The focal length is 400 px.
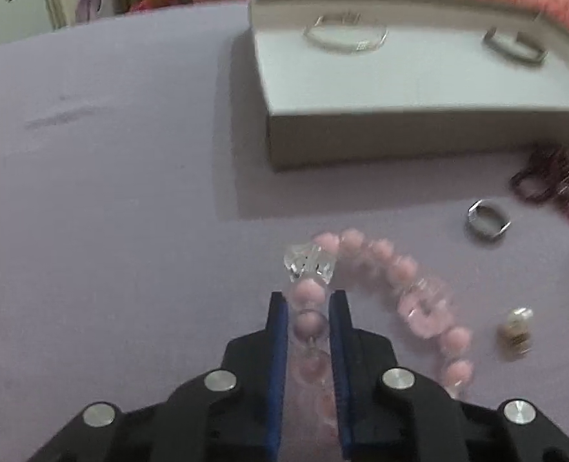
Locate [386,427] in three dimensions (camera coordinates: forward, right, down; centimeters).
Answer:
(6.6, 1.8, 3.7)

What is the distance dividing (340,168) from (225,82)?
0.385 ft

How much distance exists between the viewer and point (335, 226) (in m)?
0.183

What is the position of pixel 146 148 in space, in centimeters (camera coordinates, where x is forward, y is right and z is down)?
(22.3, -8.3, -4.8)

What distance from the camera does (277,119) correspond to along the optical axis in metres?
0.181

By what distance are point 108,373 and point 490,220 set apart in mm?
190

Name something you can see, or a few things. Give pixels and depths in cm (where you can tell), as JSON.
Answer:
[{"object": "pink bead bracelet", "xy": [400, 271]}, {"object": "cuff", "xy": [514, 51], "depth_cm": 29.7}, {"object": "grey tray", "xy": [439, 142], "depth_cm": 20.3}, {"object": "silver bangle", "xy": [343, 47]}]

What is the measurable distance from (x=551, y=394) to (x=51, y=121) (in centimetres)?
34.1

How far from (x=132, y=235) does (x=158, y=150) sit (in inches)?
2.50

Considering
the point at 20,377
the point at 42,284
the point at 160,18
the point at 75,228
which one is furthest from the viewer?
the point at 160,18

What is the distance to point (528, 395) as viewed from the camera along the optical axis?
0.414 ft

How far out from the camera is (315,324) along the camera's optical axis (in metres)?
0.129

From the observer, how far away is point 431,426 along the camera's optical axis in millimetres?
61

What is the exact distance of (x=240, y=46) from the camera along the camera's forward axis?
304 mm

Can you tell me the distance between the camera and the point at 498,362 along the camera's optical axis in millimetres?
137

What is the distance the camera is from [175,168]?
0.211 meters

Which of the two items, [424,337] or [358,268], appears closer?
[424,337]

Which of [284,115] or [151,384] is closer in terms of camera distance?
[151,384]
